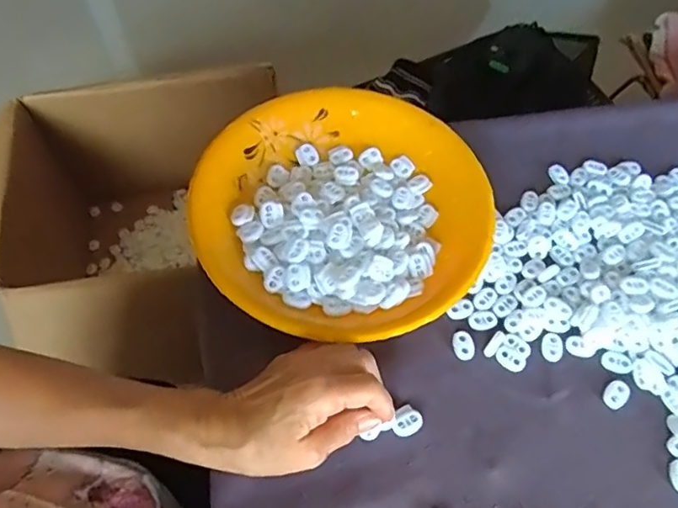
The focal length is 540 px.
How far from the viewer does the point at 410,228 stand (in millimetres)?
463

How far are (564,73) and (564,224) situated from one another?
1.430 feet

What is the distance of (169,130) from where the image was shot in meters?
1.000

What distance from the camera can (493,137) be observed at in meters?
0.546

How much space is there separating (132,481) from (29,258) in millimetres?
869

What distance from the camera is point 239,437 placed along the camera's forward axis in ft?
1.073

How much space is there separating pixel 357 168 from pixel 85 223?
31.27 inches

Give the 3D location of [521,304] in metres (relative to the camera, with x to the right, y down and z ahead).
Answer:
(0.148, 0.041, 0.439)

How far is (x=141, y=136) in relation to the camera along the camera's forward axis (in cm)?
99.1

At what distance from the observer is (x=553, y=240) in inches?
18.70

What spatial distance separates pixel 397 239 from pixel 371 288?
57mm

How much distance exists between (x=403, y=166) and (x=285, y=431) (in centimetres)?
26.8

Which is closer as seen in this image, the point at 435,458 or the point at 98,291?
the point at 435,458

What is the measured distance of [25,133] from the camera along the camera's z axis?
931 mm

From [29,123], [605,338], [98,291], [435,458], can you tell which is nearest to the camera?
[435,458]

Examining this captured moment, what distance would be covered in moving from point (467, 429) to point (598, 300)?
150 mm

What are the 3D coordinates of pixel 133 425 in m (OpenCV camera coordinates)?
(-0.124, 0.104, 0.327)

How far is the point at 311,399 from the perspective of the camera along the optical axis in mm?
331

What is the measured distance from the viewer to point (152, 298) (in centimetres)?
63.1

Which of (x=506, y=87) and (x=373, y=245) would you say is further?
(x=506, y=87)

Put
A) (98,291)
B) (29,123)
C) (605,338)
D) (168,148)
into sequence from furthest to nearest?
1. (168,148)
2. (29,123)
3. (98,291)
4. (605,338)

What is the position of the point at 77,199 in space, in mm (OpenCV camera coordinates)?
(-510, -106, 1057)

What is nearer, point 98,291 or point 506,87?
point 98,291
